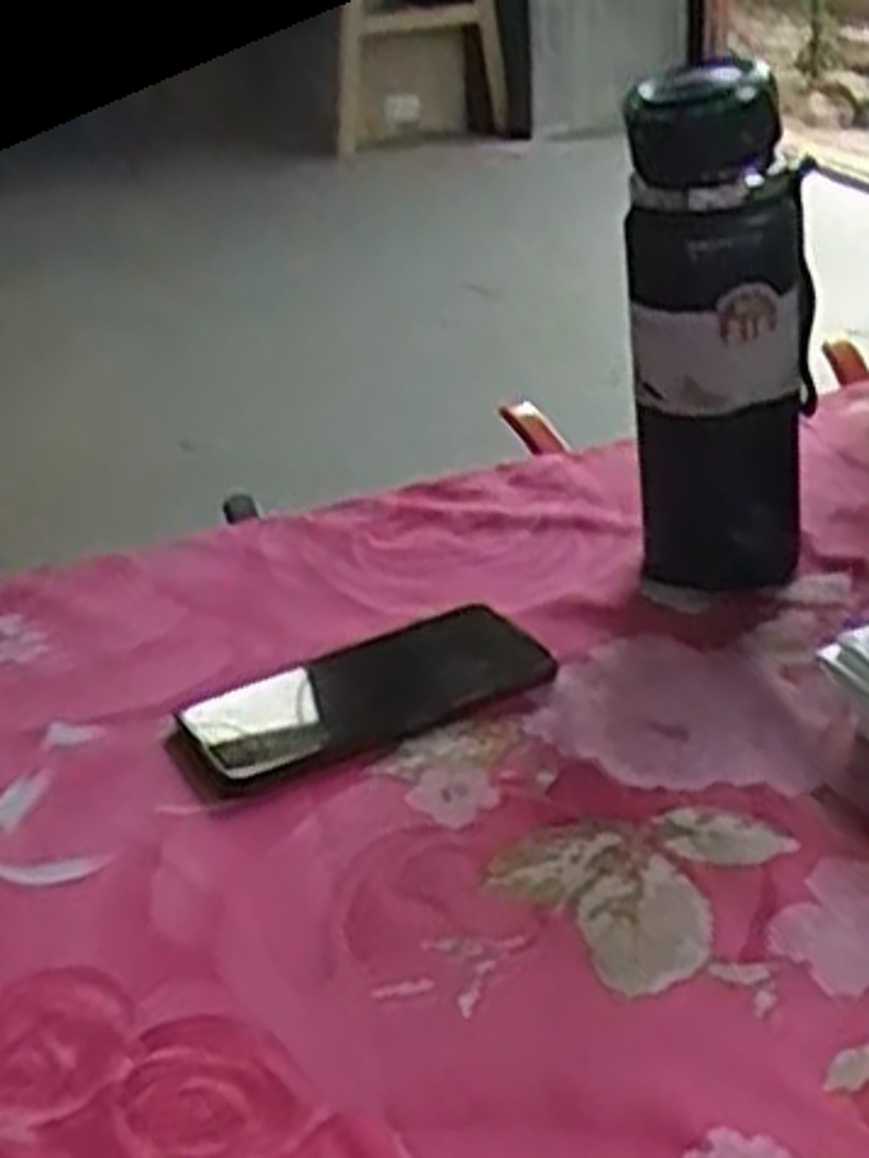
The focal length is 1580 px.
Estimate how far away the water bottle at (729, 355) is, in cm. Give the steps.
Edges: (715, 57), (729, 589)
Real size ≈ 24.9 cm
Size in the image = √((729 − 715)² + (589 − 57)²) = 532 px
Distance from the camera = focal length × real size / size in the image = 1580 × 24.9 / 532 = 74.0 cm
